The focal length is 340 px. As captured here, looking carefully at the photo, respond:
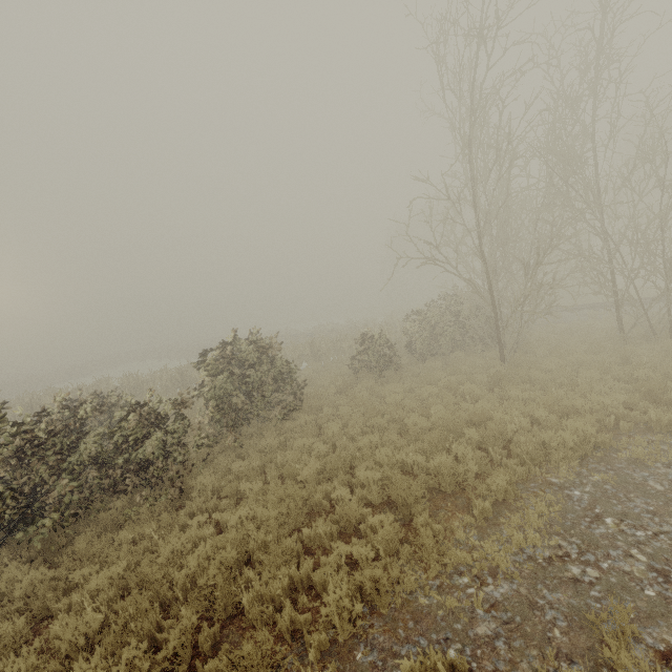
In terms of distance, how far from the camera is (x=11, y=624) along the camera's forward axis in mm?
4984

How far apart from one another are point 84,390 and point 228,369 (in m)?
14.7

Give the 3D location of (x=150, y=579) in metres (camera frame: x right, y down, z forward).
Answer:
(-2.82, 3.70, 5.12)

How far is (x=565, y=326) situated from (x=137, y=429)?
1849 centimetres

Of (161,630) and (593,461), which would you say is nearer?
(161,630)

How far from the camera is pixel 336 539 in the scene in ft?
19.0

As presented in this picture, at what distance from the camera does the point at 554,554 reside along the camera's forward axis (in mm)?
4820

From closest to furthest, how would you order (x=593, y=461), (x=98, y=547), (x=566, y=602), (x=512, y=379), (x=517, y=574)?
(x=566, y=602)
(x=517, y=574)
(x=98, y=547)
(x=593, y=461)
(x=512, y=379)

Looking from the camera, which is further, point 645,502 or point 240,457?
point 240,457

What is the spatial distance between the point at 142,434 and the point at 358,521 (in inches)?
209

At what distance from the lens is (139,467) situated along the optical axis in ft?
26.4

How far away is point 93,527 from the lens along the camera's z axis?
7.12m

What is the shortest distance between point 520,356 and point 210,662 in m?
13.2

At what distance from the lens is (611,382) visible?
31.5 ft

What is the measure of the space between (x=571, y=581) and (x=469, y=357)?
11609 millimetres

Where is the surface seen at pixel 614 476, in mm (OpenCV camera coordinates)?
(5088, 2559, 6133)

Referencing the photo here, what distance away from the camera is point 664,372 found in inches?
373

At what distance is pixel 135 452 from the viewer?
761cm

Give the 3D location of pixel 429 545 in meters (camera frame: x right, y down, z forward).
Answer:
(1.36, 3.02, 4.85)

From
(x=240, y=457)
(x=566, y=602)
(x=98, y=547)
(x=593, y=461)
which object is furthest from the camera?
(x=240, y=457)

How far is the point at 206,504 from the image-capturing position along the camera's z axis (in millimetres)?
7148

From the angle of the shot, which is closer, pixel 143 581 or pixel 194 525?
pixel 143 581

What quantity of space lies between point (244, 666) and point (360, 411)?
7.95 metres
